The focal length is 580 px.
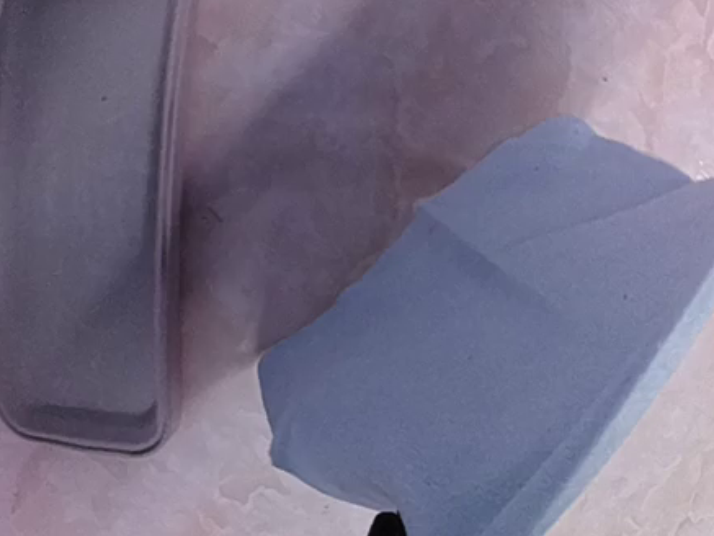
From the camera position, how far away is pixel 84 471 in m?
0.188

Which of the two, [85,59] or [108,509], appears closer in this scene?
[85,59]

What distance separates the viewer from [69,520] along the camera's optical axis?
0.624 feet

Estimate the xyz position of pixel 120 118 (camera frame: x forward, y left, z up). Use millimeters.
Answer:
(173, 77, 47)

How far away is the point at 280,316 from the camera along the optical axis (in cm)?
18.2

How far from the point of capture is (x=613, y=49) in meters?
0.173

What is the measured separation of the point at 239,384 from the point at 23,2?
0.150 m

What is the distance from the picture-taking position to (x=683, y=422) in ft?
0.613

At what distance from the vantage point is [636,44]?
173 millimetres

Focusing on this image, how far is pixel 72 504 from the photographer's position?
0.622 ft

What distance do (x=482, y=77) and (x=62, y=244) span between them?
5.83 inches

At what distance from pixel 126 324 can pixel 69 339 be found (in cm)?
2.3

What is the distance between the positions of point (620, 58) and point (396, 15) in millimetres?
78

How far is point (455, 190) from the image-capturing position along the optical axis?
0.576 ft

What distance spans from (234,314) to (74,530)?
0.369ft

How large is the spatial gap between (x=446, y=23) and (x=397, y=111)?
34 millimetres

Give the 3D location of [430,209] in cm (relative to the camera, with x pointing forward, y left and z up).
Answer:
(17.5, -2.2, 1.8)

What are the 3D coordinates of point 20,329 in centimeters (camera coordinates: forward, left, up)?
(17.7, 11.7, -2.2)

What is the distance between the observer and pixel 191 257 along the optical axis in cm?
18.0
